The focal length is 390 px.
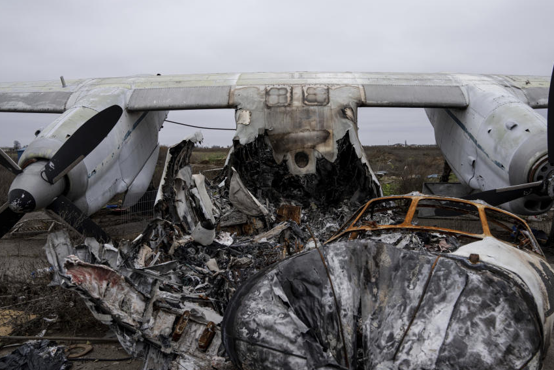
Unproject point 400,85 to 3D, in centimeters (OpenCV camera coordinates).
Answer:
(295, -235, 907)

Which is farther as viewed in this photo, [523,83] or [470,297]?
[523,83]

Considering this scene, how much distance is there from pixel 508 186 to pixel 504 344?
5668 millimetres

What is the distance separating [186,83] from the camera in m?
9.64

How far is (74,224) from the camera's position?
6.61 metres

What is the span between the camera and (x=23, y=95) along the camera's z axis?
9843mm

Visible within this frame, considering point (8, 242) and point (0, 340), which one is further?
point (8, 242)

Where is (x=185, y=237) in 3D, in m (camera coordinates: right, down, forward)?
(-1.24, 0.71, 5.29)

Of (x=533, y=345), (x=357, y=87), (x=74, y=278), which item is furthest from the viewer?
(x=357, y=87)

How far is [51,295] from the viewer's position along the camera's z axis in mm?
5555

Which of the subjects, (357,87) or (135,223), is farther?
(135,223)

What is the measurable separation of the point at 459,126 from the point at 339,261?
7653 mm

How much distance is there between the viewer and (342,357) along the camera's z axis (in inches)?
87.5

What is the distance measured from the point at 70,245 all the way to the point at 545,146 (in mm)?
7219

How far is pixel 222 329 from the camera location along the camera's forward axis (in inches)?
102

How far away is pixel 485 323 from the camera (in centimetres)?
209

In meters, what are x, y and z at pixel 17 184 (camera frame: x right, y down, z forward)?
(-4.06, -0.02, 6.19)

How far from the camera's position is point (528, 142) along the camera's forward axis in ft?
21.9

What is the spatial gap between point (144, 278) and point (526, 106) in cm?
793

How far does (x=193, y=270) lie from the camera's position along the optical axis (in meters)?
4.55

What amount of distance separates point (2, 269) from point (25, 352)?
11.6 feet

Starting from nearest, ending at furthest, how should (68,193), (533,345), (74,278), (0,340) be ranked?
1. (533,345)
2. (74,278)
3. (0,340)
4. (68,193)

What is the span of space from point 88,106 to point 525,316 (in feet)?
27.8
